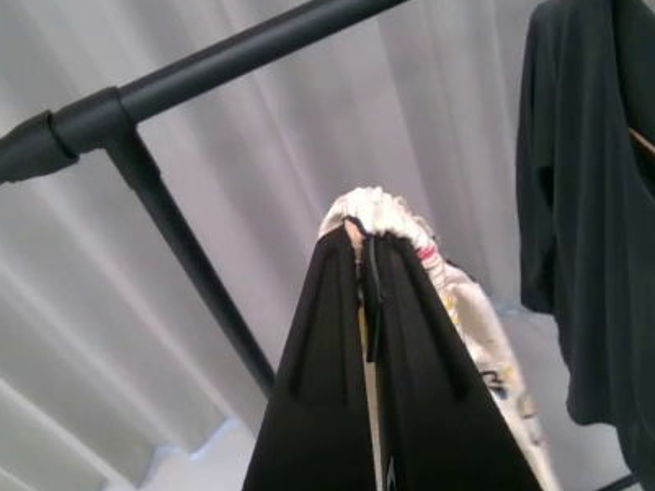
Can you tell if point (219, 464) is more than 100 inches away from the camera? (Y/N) N.
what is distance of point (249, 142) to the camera It's 40.9 inches away.
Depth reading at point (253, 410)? Estimated at 55.8 inches.
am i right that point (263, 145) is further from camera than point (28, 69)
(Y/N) Y.
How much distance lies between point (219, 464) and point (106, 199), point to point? 31.8 inches
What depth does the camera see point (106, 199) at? 39.6 inches.
